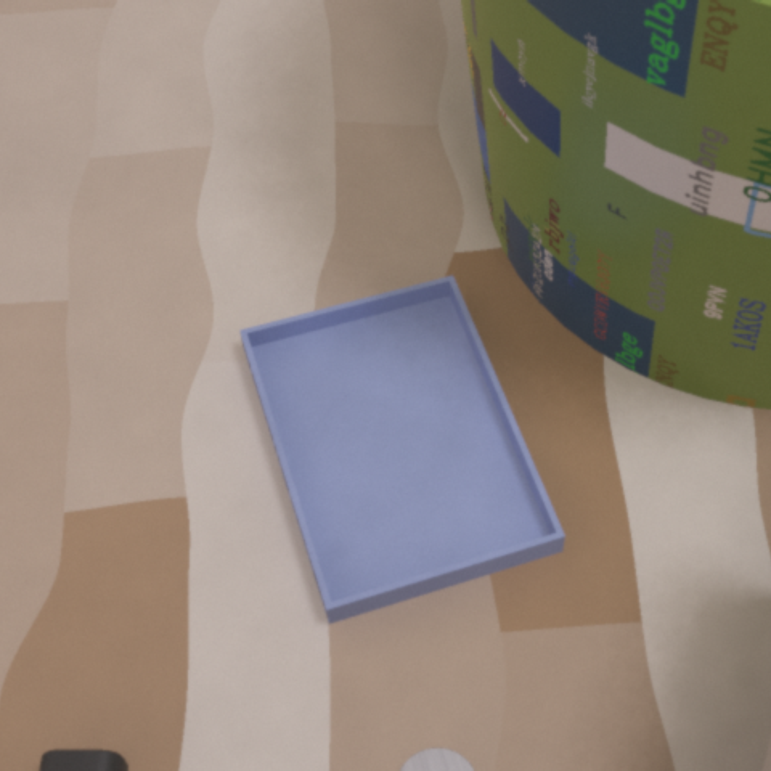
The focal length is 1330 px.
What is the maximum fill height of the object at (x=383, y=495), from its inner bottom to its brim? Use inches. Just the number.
0.3
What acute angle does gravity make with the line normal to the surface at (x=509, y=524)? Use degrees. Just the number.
0
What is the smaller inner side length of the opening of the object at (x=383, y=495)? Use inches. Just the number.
2.9
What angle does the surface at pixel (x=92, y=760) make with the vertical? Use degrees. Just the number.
88
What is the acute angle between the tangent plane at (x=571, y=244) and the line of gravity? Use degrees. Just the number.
7
